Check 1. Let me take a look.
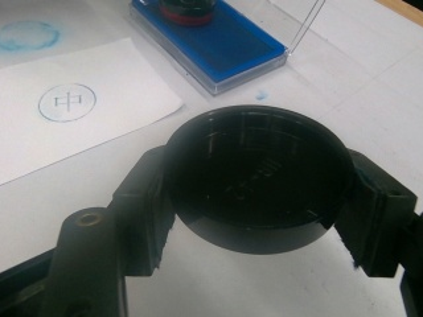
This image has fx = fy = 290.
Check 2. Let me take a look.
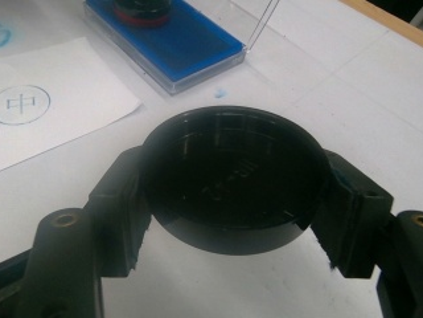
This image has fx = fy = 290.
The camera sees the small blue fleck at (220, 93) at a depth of 0.242 metres.
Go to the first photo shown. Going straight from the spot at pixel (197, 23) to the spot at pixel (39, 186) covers 0.188 metres.
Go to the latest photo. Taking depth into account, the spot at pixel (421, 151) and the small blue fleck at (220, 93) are 0.174 metres apart.
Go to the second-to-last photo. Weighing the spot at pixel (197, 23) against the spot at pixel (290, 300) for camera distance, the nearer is the spot at pixel (290, 300).
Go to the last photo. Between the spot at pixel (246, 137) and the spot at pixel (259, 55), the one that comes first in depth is the spot at pixel (246, 137).
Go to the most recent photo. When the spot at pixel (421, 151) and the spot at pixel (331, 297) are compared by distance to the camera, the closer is the spot at pixel (331, 297).
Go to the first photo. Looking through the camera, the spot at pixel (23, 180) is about 0.178 metres away.
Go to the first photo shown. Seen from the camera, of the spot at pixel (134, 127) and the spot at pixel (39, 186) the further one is the spot at pixel (134, 127).
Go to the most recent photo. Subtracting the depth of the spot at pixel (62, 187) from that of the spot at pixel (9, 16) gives 0.083 metres.
